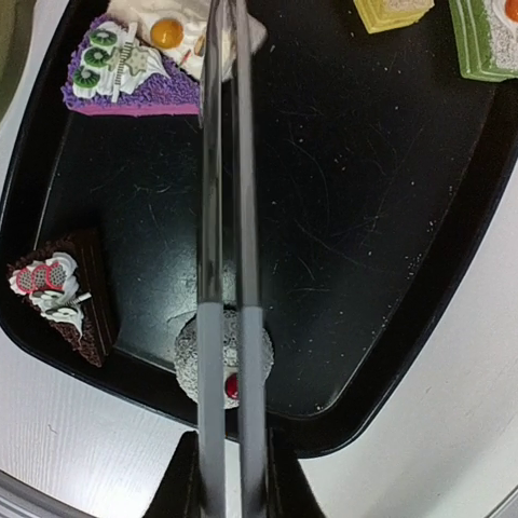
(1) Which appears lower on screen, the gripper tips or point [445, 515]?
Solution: point [445, 515]
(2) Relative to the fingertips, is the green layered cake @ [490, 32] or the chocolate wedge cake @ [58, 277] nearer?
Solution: the chocolate wedge cake
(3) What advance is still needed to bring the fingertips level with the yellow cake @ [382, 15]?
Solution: approximately 11.0 cm
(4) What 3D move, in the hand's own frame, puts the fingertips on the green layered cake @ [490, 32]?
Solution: right 12.3 cm / up 13.0 cm / forward 9.9 cm
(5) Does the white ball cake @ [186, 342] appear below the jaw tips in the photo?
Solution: no
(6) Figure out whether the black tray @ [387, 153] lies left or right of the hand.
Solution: right
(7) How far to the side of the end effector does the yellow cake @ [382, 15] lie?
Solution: right 6.8 cm
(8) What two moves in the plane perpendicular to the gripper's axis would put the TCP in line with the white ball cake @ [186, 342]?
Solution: left 2.6 cm / down 3.7 cm
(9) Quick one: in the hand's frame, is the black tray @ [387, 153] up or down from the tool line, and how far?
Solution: up 5.9 cm
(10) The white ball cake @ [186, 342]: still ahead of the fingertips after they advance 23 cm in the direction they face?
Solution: no
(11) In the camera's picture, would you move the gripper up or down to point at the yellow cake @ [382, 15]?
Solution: up
